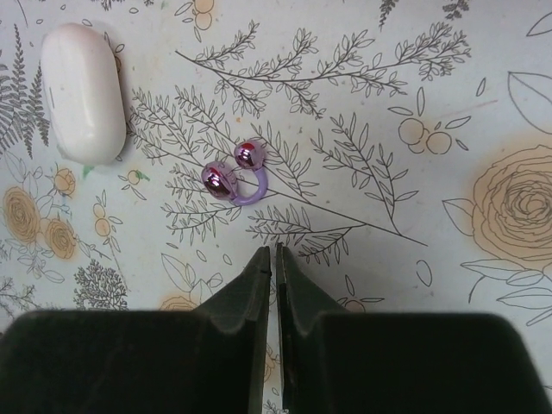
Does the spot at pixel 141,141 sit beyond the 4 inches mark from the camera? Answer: yes
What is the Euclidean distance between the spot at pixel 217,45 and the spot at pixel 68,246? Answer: 6.3 inches
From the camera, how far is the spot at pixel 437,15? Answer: 4.5 inches
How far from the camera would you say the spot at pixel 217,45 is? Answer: 5.9 inches
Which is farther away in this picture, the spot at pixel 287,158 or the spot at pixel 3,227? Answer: the spot at pixel 3,227
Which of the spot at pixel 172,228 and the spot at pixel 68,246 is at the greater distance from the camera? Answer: the spot at pixel 68,246
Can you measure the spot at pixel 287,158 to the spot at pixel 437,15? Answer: 2.9 inches
